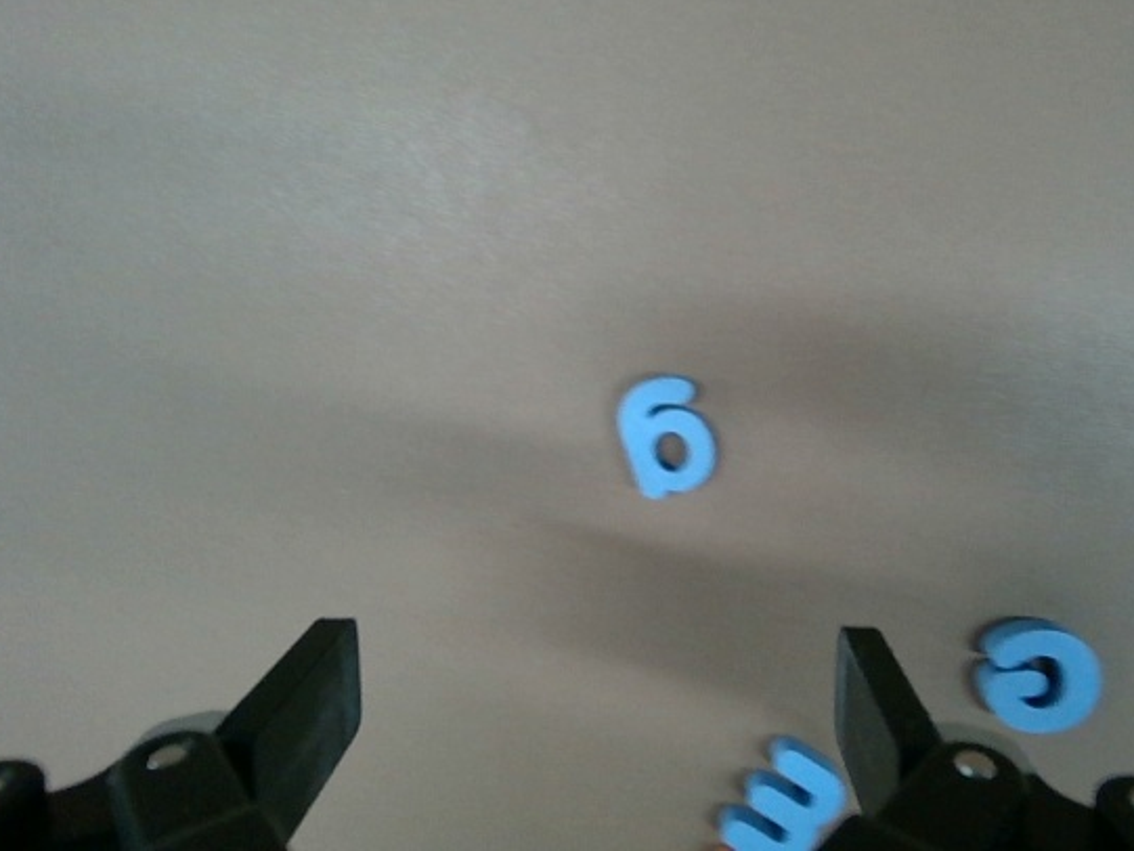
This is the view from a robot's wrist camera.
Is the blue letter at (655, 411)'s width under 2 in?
yes

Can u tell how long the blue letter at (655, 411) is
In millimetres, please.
34 mm

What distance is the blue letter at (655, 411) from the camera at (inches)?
9.3 in

